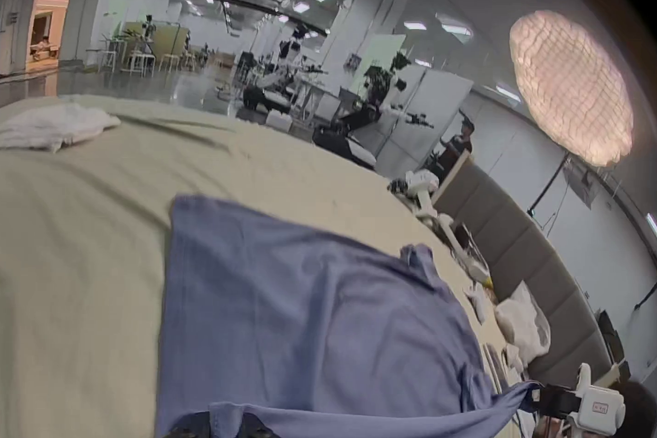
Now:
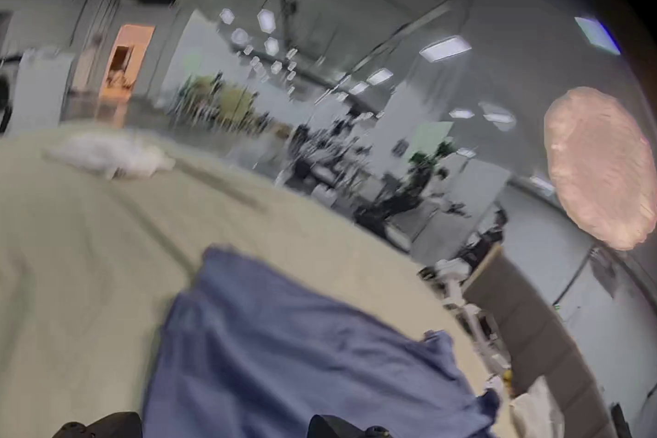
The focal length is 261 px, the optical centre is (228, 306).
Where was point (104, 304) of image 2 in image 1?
[86, 285]
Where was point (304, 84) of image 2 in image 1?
[241, 12]
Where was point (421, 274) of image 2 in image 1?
[391, 188]
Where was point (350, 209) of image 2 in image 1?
[308, 130]
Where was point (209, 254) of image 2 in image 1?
[176, 206]
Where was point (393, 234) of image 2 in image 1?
[356, 151]
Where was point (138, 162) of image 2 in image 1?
[82, 127]
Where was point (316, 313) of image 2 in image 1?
[295, 244]
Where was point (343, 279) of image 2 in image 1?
[314, 204]
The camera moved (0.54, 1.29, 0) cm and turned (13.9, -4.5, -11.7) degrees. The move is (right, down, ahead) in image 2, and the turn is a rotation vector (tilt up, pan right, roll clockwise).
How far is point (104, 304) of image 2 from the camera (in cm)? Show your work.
Match in image 1: (86, 285)
Lens distortion: too large to triangulate
Depth ≈ 23.1 cm
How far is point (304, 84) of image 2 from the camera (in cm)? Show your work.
Match in image 1: (241, 12)
Lens distortion: too large to triangulate
Depth ≈ 486.2 cm
